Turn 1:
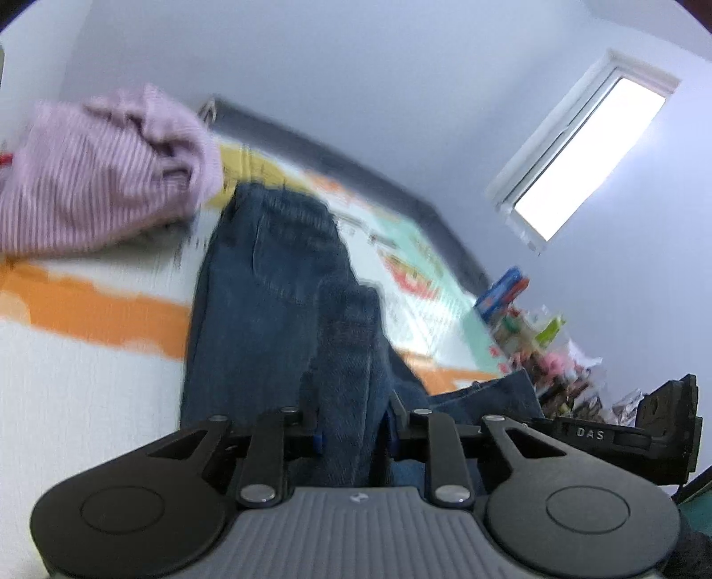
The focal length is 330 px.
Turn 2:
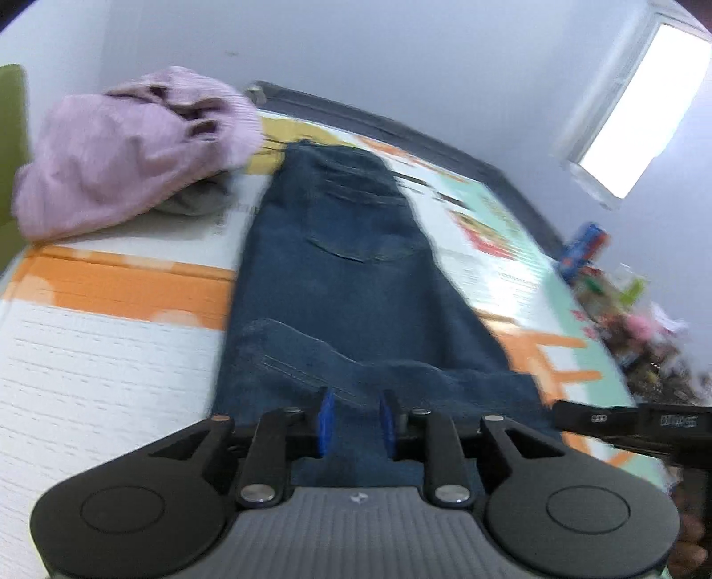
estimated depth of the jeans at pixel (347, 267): 0.31 meters
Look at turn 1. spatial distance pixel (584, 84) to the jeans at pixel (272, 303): 2.17 meters
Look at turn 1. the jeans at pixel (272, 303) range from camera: 0.34 meters
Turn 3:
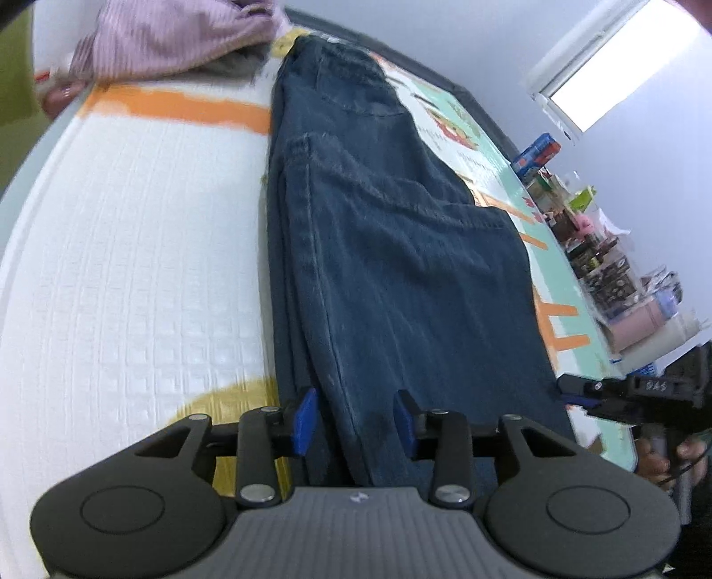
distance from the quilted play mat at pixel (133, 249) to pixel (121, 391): 0.10 meters
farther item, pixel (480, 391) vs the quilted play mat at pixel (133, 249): pixel (480, 391)
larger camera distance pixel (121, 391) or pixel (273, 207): pixel (273, 207)
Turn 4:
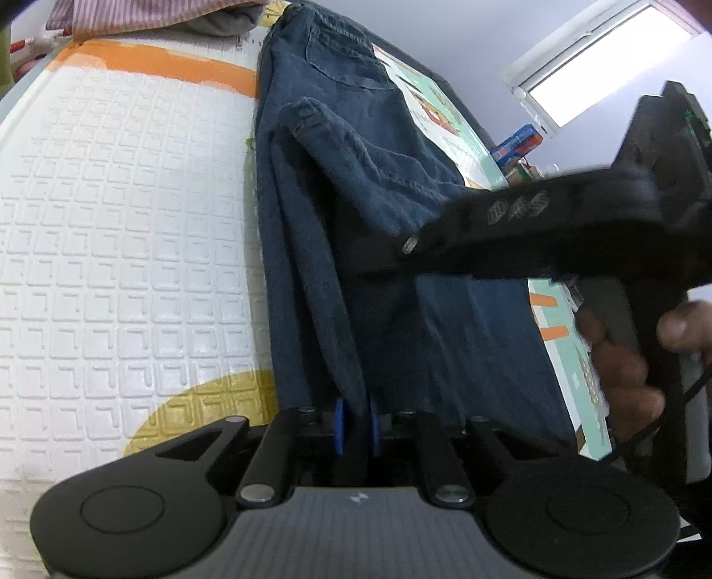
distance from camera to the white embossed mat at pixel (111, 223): 0.14 meters
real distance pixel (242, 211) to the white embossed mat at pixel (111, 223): 0.08 meters
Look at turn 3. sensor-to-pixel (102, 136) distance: 0.21 meters
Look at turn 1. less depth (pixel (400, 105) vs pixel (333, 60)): pixel (333, 60)
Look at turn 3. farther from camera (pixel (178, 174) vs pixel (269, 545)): pixel (178, 174)
